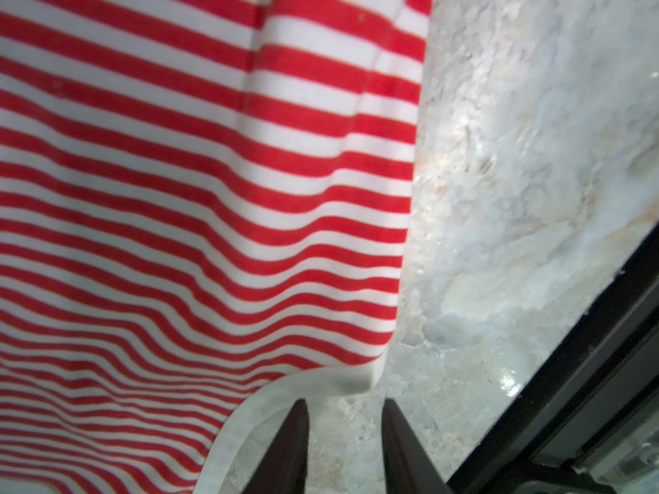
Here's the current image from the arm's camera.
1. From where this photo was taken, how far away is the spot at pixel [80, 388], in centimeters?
12.9
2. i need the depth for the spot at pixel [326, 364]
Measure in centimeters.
11.7
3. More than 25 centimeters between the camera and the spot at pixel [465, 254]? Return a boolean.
false
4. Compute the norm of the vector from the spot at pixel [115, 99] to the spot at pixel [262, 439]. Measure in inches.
6.0
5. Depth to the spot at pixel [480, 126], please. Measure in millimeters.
84
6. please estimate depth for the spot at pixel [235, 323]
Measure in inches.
4.2
